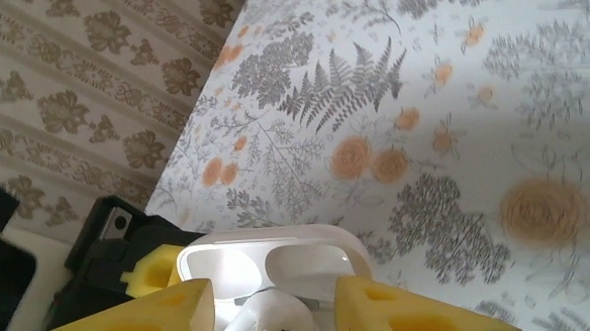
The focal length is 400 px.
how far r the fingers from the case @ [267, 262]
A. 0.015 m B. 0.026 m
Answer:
A.
